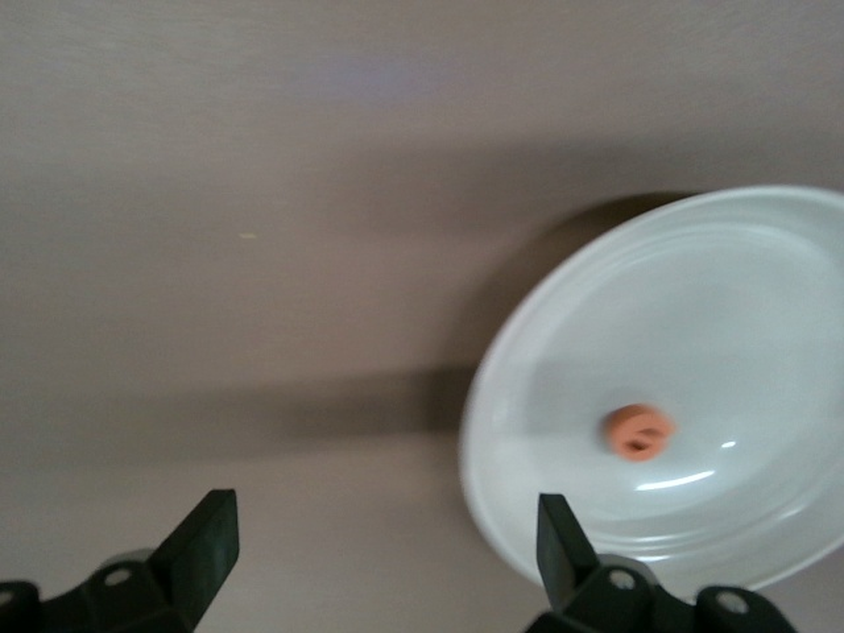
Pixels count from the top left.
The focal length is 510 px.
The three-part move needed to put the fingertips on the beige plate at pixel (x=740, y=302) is 5.5 in right, 2.4 in up and 1.8 in forward.
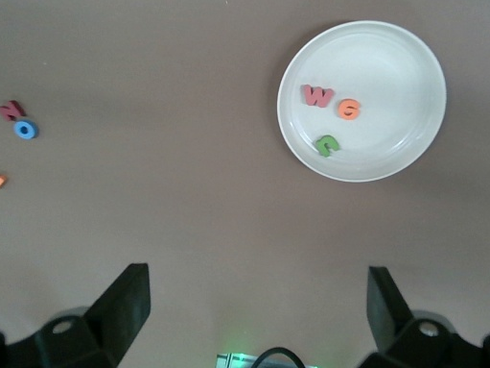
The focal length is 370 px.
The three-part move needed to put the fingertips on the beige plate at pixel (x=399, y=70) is 5.8 in right, 4.2 in up and 11.3 in forward.
